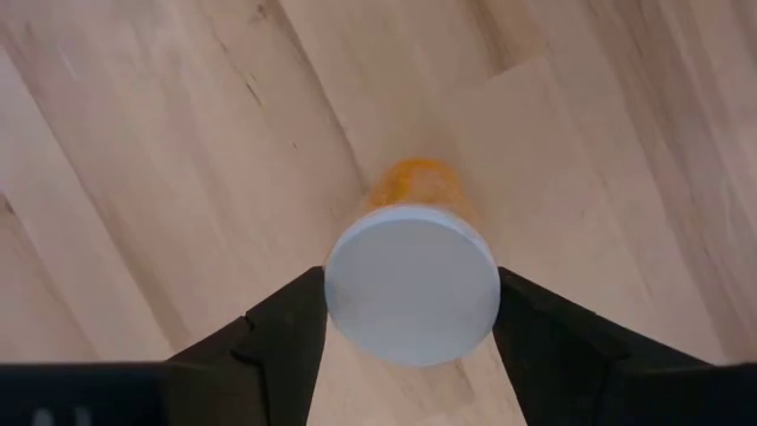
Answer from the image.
Operator: Give your best guess for how wide the white cap is.
Robot: 42 mm.
Operator: How far back from the lens is the white cap?
Robot: 93 mm.
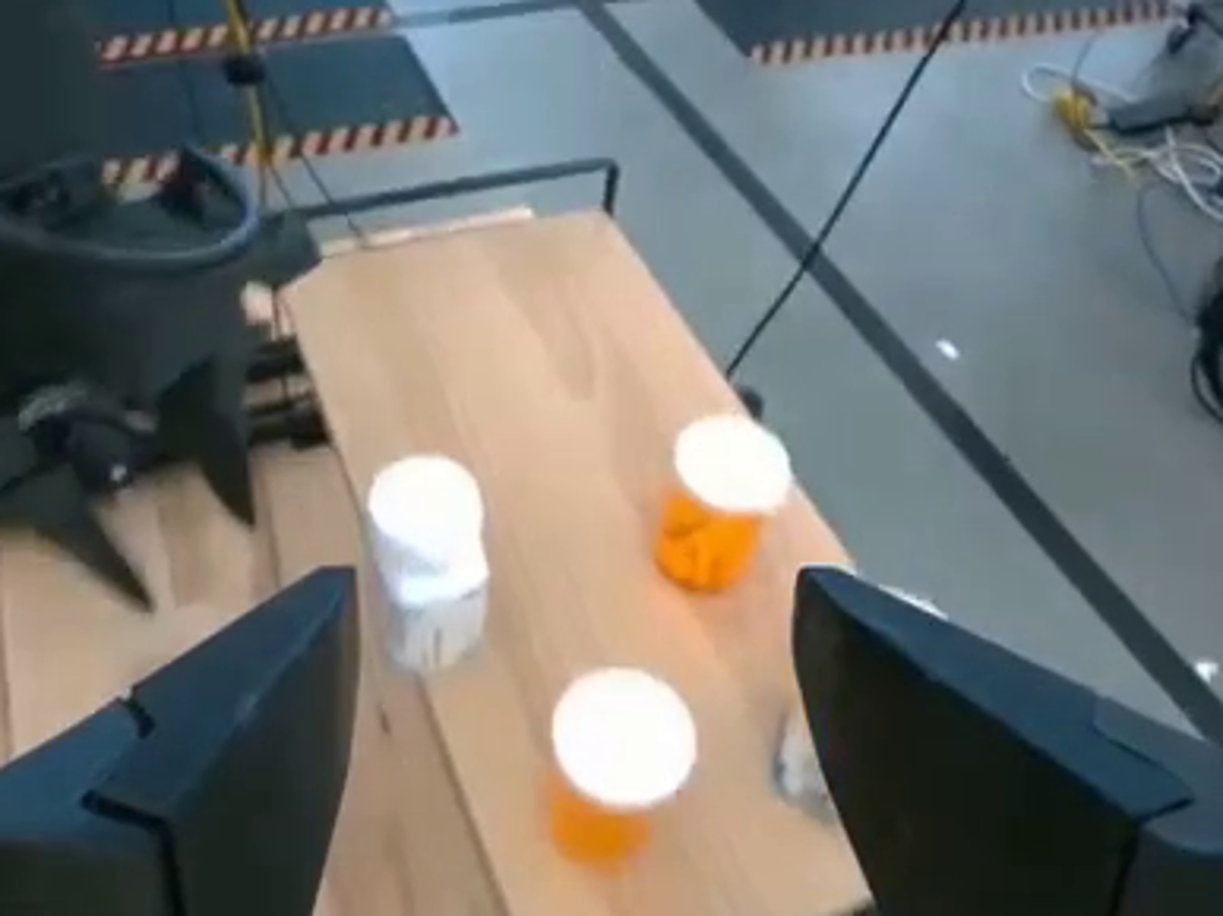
Operator: Give your best guess for how wide the white bottle at x=425, y=506 is.
Robot: 37 mm.
Operator: How far back from the lens is the white cap at x=620, y=712?
Robot: 325 mm.
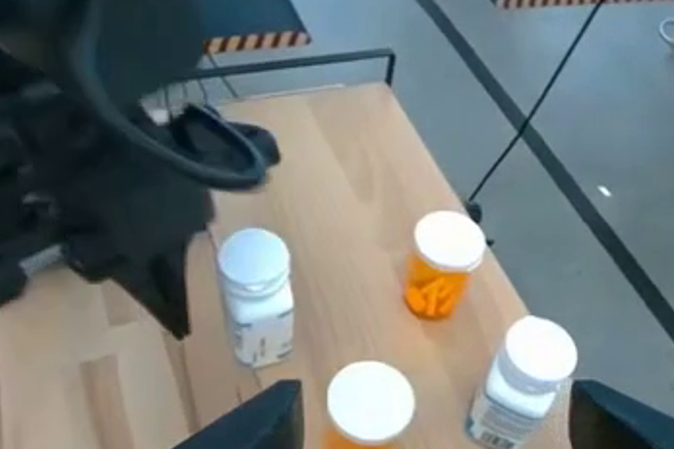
Operator: Give your best guess for how wide the orange bottle at x=448, y=254 is.
Robot: 42 mm.
Operator: How far back from the lens is the orange bottle at x=448, y=254?
Robot: 387 mm.
